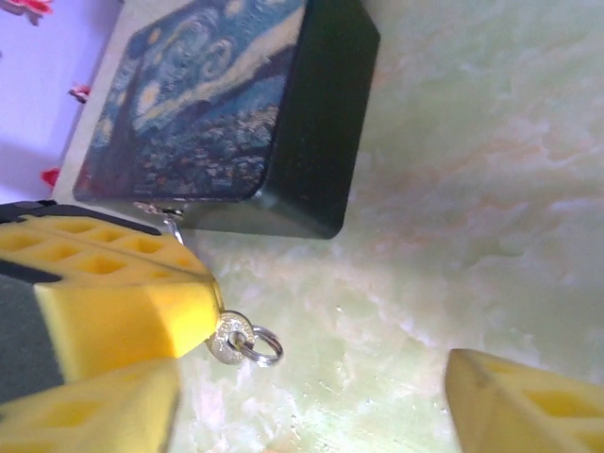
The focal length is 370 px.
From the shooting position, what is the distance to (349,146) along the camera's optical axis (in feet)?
0.83

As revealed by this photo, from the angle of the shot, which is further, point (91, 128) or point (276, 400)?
point (91, 128)

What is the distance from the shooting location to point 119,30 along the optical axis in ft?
2.18

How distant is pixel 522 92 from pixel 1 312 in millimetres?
252

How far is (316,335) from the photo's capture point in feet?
0.80

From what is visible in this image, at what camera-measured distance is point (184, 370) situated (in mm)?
306

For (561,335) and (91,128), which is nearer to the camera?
(561,335)

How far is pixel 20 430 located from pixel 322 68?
217mm

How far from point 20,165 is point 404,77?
694 millimetres

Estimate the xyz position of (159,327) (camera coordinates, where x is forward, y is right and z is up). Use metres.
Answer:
(0.090, -0.036, -0.024)

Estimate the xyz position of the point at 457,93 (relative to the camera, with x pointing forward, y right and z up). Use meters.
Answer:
(0.235, 0.098, 0.086)

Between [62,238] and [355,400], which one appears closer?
[62,238]

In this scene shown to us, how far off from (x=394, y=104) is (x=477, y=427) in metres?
0.23

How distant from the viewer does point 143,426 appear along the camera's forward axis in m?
0.08

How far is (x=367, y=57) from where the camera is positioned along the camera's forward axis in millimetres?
268

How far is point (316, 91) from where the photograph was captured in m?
0.22

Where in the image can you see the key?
[236, 338]

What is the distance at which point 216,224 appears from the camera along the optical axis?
0.964ft
